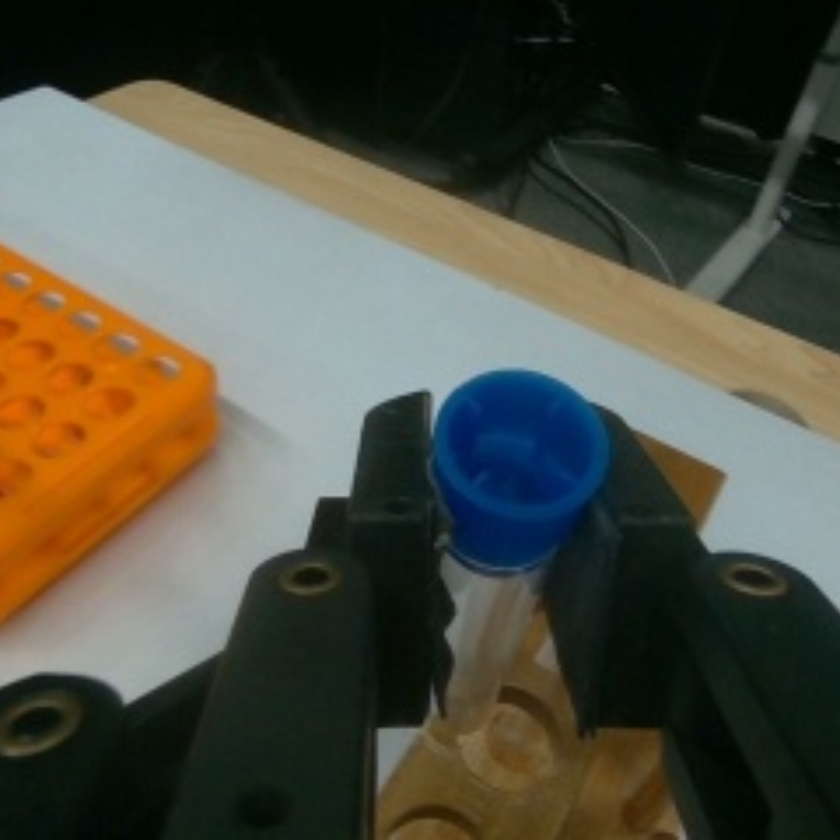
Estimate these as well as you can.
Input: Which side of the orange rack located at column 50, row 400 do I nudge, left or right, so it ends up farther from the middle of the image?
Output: right
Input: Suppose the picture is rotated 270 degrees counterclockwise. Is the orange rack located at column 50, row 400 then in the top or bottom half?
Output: top
